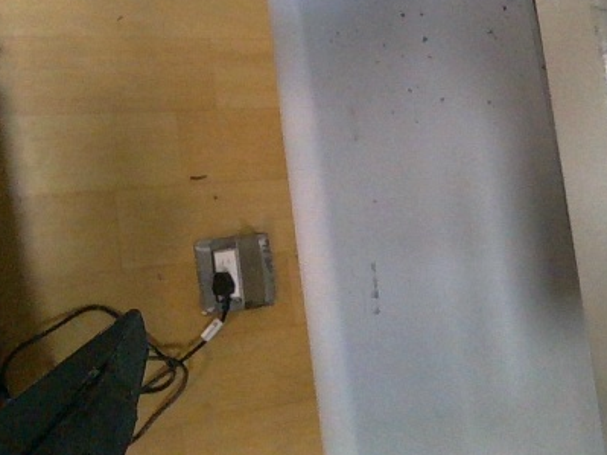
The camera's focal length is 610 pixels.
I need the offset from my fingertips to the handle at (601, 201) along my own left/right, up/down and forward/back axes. The handle at (601, 201) is 1.3 inches right, 0.9 inches up and 0.1 inches forward.
